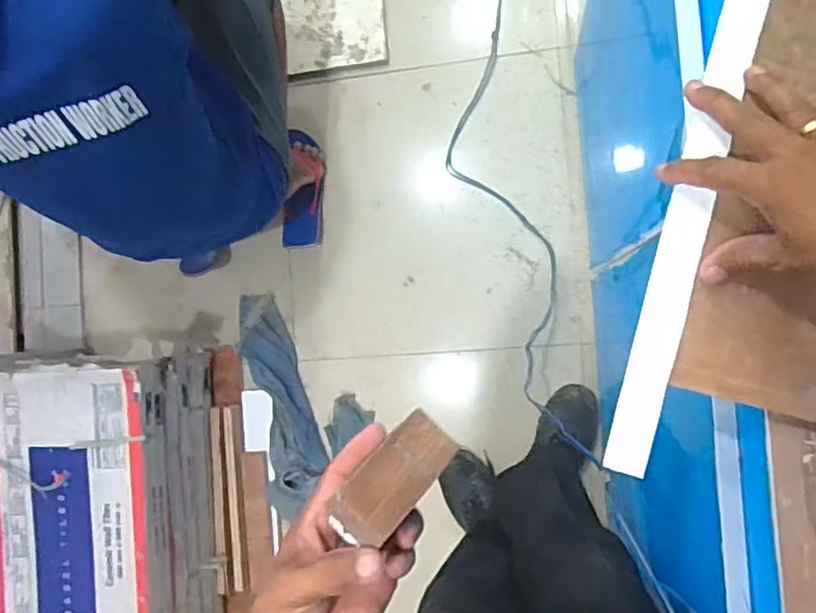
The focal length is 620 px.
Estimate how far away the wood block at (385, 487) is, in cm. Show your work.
Endpoints: (437, 424), (343, 540)
Actual size ≈ 10.2 cm
Size in pixels = sqrt((437 - 343)^2 + (540 - 424)^2) = 149 px
Distance = focal length * actual size / size in pixels = 620 * 10.2 / 149 = 42.4 cm
